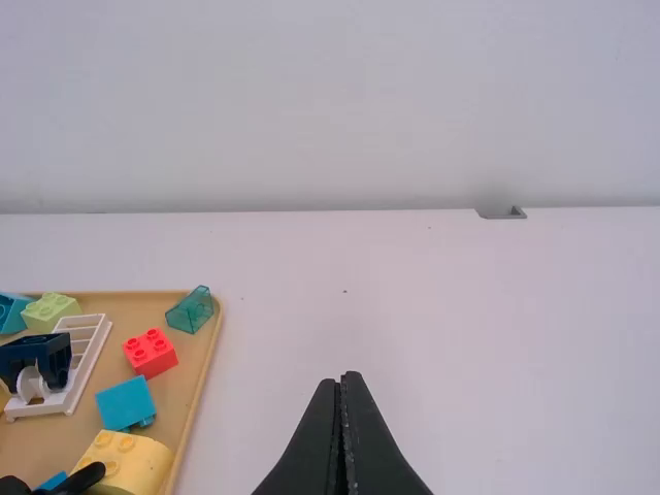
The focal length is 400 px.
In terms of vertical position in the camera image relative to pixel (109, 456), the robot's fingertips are further up.
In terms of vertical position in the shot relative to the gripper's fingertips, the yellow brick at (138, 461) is further down.
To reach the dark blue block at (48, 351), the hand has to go left.
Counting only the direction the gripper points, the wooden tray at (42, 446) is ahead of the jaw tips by 117 mm.
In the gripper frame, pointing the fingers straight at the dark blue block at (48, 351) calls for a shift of 206 mm left and 115 mm down.
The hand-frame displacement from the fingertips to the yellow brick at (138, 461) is 125 mm left, 153 mm down and 94 mm forward.
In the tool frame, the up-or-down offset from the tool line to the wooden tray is 167 mm down.
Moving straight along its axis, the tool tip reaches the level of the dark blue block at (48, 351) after 152 mm.
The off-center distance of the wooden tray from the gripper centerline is 203 mm left.
